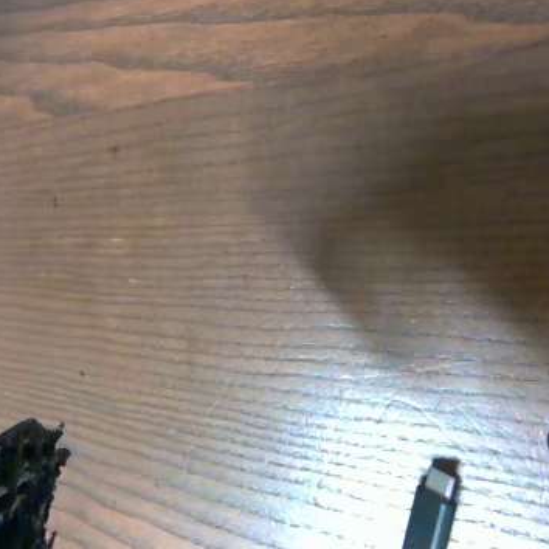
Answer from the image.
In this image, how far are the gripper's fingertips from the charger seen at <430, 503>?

about 7.2 cm

